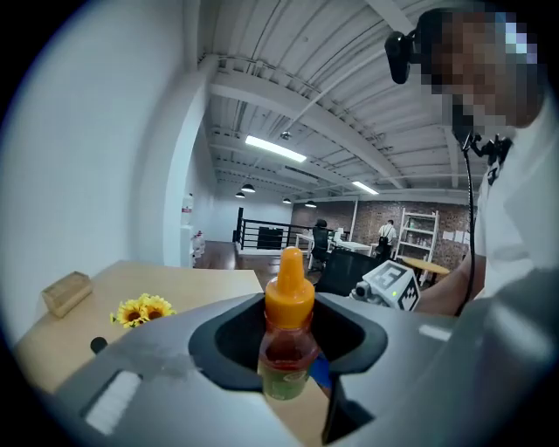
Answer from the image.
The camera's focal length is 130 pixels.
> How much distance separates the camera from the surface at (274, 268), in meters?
Somewhere near 2.818 meters.
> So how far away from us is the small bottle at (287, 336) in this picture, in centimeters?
Its depth is about 7.7 centimeters.
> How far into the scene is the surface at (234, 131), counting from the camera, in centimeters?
Its depth is about 251.8 centimeters.
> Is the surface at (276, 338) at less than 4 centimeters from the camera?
no
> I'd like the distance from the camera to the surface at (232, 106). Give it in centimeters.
Depth: 176.4 centimeters.
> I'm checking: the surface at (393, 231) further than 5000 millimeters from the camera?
no
